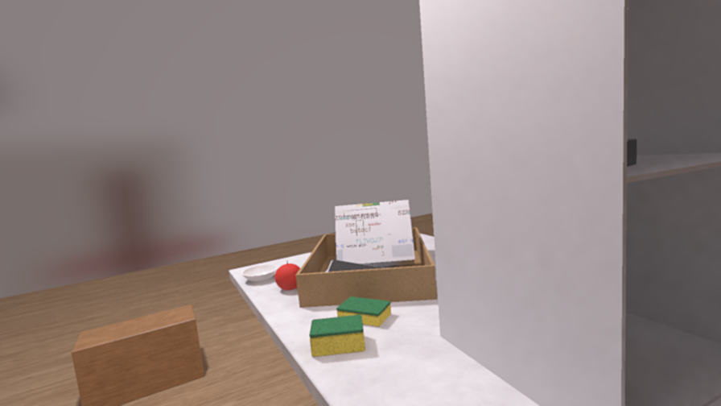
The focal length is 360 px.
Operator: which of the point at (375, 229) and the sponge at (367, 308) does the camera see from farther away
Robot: point at (375, 229)
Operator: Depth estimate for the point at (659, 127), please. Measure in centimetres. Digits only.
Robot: 56.0
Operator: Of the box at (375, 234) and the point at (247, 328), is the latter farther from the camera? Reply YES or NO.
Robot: YES
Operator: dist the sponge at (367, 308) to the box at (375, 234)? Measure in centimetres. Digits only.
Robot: 29.0
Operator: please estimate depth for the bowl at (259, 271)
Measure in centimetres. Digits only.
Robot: 105.5
